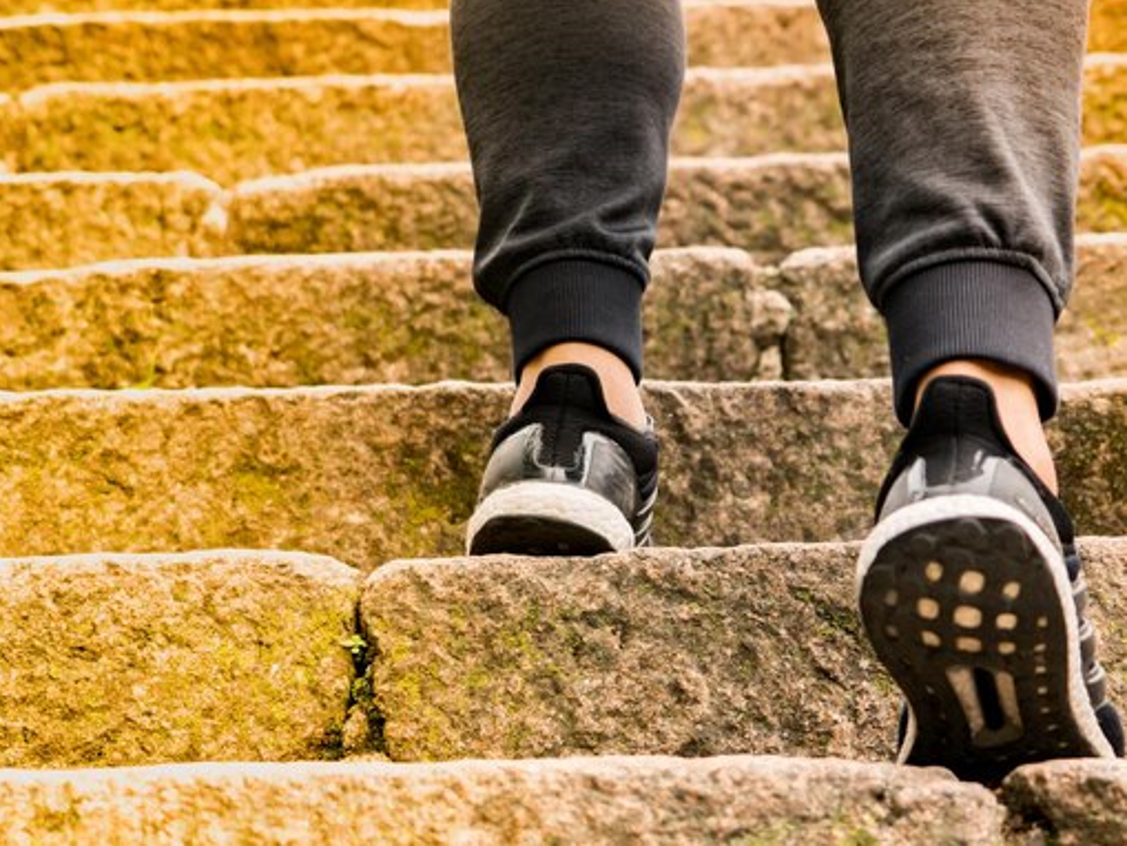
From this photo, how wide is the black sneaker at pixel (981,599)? Something like 0.12 m.
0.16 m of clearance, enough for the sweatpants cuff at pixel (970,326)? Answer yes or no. Yes.
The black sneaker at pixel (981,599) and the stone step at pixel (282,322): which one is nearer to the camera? The black sneaker is nearer the lens.
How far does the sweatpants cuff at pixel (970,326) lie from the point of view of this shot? Estimated at 1.34 m.
